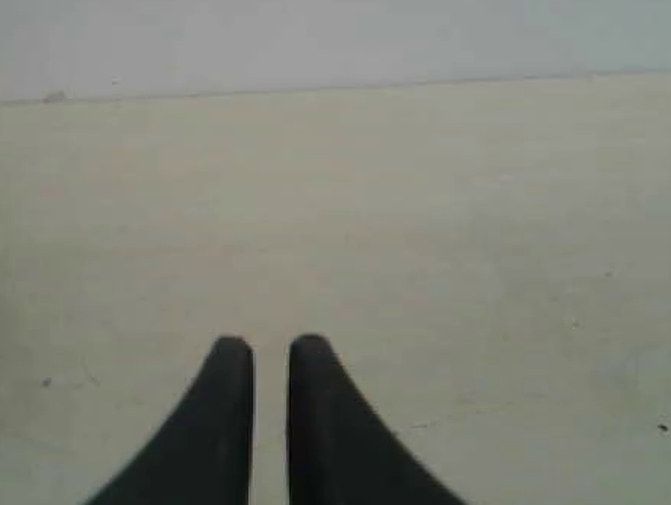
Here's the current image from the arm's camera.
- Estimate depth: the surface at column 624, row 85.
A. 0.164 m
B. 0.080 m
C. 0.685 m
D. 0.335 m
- C
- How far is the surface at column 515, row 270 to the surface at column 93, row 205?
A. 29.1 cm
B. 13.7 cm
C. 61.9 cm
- A
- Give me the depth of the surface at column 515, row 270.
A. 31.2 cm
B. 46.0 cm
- B
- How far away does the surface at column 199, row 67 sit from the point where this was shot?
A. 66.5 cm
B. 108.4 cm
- A
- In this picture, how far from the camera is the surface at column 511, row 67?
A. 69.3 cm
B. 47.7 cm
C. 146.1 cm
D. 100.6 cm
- A
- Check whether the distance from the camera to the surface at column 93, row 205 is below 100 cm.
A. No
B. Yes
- B
